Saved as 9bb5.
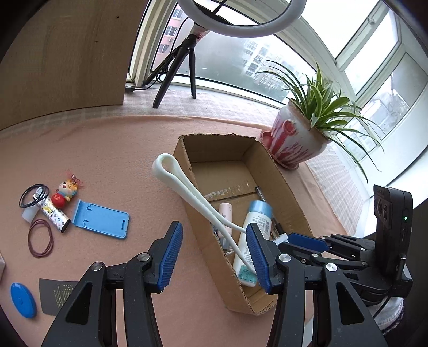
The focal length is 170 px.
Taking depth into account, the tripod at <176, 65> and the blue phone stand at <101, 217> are 34.1 centimeters apart.
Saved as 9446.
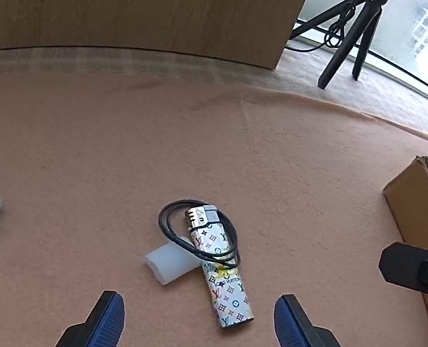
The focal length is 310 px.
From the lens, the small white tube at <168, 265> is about 18.2 centimeters away.
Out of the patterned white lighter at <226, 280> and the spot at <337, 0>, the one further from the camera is the spot at <337, 0>.
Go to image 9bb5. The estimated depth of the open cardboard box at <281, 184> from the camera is 28.7 centimeters.
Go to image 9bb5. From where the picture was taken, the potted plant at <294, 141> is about 35.0 centimeters away.
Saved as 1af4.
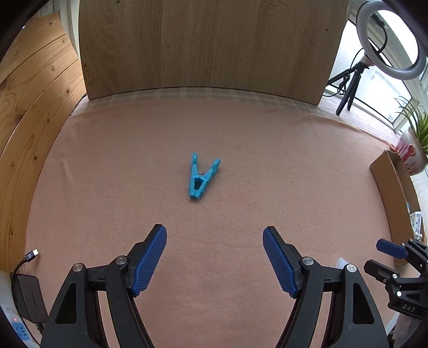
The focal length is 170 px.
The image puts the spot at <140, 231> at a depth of 15.9 centimeters.
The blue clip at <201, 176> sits 18.3 centimeters from the camera.
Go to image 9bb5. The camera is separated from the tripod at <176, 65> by 29.7 centimeters.
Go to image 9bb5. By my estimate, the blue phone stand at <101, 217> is 17.5 centimeters from the camera.
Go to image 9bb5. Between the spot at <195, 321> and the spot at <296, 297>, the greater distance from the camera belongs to the spot at <195, 321>.
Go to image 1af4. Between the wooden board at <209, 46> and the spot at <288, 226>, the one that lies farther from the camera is the wooden board at <209, 46>.
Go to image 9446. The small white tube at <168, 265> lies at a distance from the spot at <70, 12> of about 27.0 centimeters.
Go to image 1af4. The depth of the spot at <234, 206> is 18.5 centimeters.
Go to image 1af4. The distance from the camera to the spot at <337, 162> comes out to 24.6 centimeters.
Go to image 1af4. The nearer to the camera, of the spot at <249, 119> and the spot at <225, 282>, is the spot at <225, 282>.
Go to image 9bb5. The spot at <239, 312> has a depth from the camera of 15.3 centimeters.
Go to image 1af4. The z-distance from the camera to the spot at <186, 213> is 17.5 centimeters.
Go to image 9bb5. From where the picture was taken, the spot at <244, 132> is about 43.6 centimeters away.
